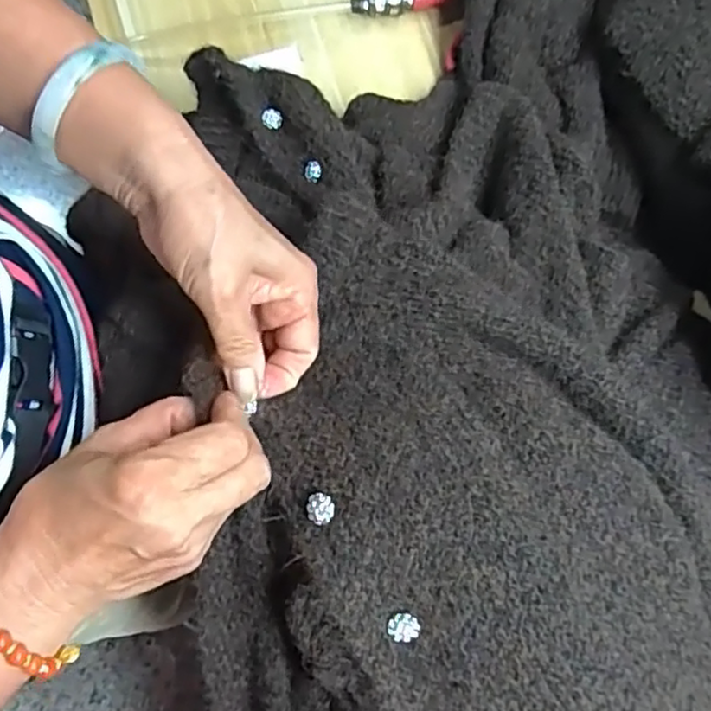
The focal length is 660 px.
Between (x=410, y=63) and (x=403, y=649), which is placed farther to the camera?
(x=410, y=63)

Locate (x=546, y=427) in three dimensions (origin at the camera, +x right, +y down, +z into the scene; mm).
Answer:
(100, 38, 346)

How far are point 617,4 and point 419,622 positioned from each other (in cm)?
47.7

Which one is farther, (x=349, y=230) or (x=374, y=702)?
(x=349, y=230)

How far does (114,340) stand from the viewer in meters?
0.386

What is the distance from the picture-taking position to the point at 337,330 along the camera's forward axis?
382mm

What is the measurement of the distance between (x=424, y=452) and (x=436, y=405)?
31 mm

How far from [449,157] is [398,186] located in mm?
50

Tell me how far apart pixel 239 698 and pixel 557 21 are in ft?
1.829

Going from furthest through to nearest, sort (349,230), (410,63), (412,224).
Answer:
(410,63) → (412,224) → (349,230)

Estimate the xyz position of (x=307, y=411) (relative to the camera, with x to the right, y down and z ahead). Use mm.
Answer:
(-25, 29, 343)

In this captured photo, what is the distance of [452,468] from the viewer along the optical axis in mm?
326

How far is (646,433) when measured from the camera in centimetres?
37.3

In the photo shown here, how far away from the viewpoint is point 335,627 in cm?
31.2

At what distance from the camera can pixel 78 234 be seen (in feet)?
1.678

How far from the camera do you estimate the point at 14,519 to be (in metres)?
0.283

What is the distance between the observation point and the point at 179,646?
1.154m

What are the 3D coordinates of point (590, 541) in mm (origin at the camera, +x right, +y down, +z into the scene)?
(118, 93, 332)

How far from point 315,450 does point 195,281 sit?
101 mm

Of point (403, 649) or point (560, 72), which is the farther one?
point (560, 72)

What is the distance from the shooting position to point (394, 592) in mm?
313

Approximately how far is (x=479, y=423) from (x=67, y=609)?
21.1 centimetres

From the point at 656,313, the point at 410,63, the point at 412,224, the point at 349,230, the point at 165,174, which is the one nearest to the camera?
the point at 165,174
